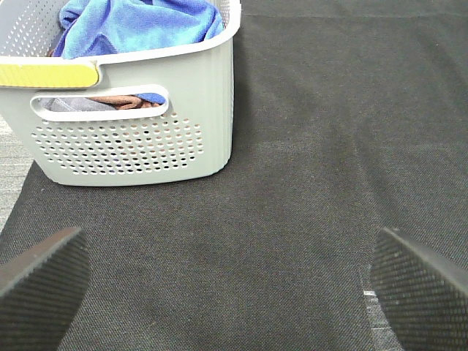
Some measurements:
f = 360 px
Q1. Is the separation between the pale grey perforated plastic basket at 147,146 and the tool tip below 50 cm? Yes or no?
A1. yes

